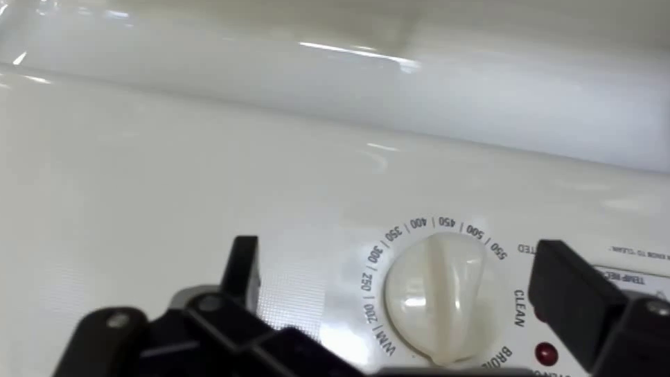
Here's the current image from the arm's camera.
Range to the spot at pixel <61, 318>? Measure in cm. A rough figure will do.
20 centimeters

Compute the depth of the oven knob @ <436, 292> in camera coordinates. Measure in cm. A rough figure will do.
21 centimeters

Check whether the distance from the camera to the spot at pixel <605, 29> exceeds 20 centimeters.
Yes

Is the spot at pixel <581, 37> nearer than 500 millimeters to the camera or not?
Yes

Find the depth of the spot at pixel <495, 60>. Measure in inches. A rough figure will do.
15 inches

